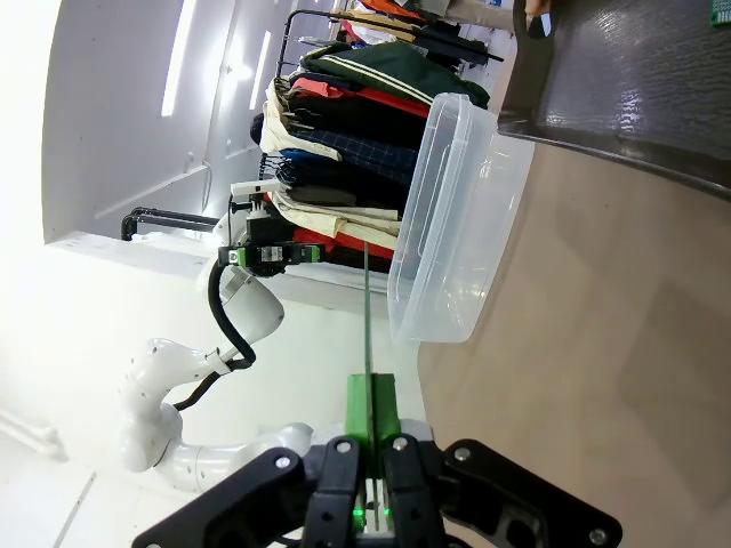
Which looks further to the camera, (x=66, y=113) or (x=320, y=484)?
(x=66, y=113)

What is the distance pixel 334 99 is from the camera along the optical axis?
5.023 ft

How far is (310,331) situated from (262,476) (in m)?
1.79

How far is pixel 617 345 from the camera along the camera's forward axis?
255 millimetres

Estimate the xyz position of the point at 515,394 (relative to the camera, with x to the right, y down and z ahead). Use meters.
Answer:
(0.152, 0.113, 0.394)

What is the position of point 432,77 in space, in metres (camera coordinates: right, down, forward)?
(0.247, -0.789, 1.419)

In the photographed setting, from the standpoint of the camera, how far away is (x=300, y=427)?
2.784ft

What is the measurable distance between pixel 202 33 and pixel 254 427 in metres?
3.17

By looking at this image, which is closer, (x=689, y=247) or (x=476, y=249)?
(x=689, y=247)

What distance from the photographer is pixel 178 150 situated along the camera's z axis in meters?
3.21

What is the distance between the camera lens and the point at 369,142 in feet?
5.12

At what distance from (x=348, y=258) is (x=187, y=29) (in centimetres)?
235.5

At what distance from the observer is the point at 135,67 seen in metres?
2.12

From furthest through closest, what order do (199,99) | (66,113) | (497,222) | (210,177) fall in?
(210,177) → (199,99) → (66,113) → (497,222)

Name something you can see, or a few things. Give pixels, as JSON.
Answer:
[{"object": "PCB", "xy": [366, 306]}]

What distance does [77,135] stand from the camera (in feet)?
5.73

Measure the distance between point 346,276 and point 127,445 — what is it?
60.54 inches

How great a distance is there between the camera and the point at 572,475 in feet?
0.87
